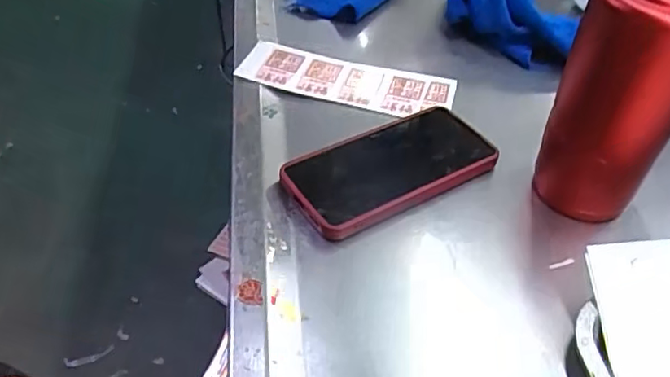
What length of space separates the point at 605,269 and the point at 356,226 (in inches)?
6.55

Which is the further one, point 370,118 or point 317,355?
point 370,118

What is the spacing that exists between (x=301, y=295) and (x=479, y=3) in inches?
15.80

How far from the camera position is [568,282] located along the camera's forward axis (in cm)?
41.9

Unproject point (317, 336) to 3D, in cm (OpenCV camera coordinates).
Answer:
(-1.1, 9.2, 37.9)

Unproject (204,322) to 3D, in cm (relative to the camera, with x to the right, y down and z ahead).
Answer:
(-27.1, 27.7, 126.9)

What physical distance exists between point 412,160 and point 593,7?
0.558 ft

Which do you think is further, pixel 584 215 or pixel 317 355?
pixel 584 215

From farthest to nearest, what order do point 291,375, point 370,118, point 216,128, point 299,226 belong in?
point 216,128
point 370,118
point 299,226
point 291,375

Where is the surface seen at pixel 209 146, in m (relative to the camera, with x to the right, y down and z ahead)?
(-0.302, -0.102, 1.466)

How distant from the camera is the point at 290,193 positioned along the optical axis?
1.496 ft

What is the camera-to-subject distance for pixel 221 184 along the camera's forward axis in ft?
4.472

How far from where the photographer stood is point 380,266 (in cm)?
41.7

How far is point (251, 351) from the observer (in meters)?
0.366

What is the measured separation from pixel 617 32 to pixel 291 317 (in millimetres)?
276

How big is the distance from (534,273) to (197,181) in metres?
1.126

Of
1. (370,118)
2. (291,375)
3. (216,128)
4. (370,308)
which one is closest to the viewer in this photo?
(291,375)

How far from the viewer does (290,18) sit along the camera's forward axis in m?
0.705

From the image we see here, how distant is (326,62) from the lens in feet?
1.962

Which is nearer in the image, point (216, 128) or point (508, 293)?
point (508, 293)

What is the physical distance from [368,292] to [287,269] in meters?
0.058

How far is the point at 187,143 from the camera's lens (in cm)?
151.7

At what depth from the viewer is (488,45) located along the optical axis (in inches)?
25.66
